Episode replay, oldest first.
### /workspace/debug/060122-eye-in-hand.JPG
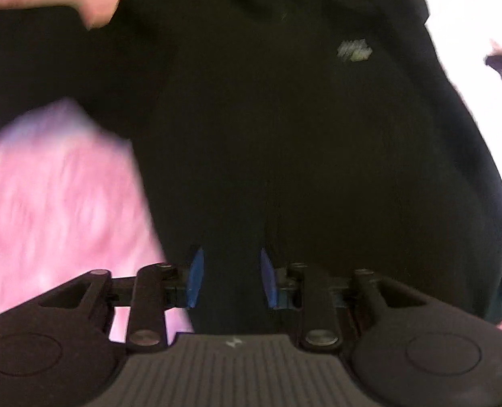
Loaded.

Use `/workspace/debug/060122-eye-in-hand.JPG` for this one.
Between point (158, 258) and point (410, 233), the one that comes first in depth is point (158, 258).
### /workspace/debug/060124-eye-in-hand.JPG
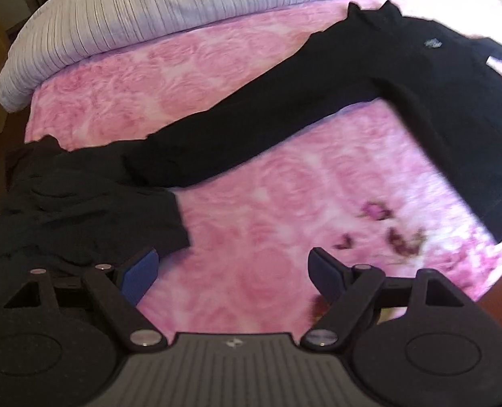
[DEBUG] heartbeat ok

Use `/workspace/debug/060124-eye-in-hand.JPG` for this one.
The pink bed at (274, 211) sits 412mm from the camera.
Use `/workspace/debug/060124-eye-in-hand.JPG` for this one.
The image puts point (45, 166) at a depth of 401mm.
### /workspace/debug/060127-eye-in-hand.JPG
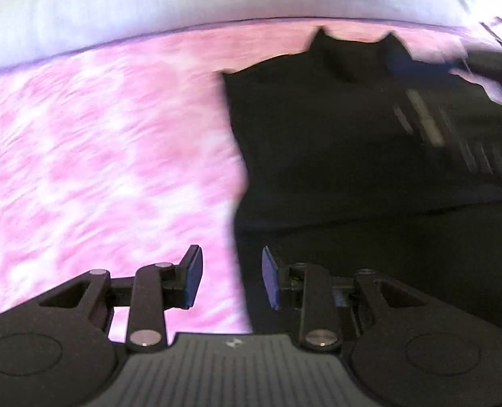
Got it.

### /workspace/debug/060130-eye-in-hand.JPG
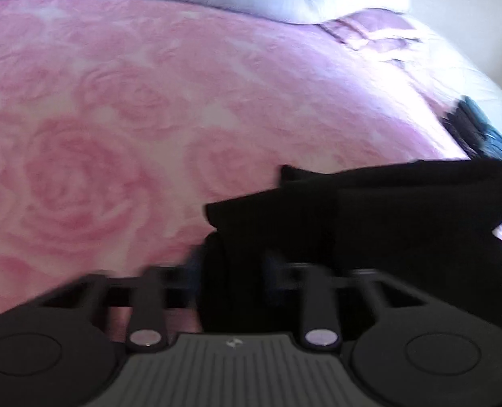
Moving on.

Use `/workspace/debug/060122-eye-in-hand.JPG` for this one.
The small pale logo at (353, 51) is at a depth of 343mm.
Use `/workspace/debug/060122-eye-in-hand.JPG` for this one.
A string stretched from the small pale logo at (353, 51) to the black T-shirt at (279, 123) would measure 175mm.
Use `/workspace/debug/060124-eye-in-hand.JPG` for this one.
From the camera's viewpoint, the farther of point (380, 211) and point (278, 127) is point (278, 127).
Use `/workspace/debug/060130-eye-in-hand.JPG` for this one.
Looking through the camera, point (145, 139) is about 233mm away.
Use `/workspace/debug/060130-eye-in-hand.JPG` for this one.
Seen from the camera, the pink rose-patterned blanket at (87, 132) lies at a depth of 209mm.
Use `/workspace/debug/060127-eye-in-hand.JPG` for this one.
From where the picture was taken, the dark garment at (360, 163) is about 330mm away.
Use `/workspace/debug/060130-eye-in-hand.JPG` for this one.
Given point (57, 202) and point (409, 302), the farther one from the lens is point (57, 202).
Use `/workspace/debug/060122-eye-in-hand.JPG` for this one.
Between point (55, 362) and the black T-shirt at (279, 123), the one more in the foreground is point (55, 362).
